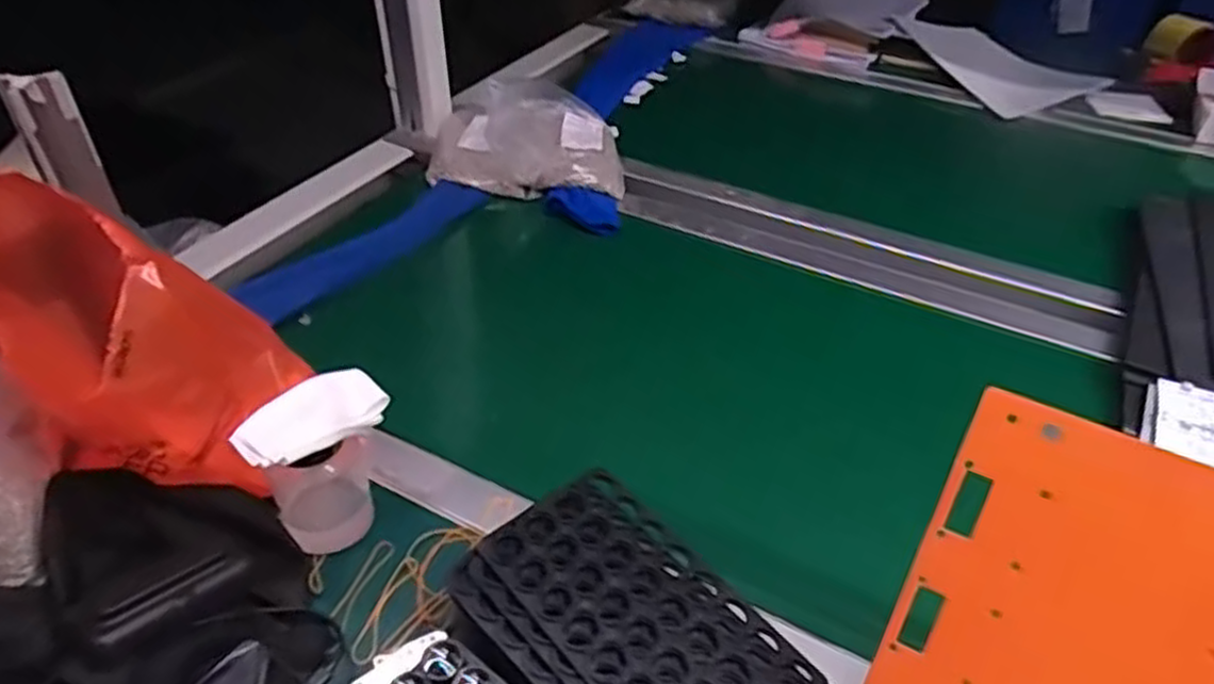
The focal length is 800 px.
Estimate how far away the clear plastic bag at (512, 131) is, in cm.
98.7
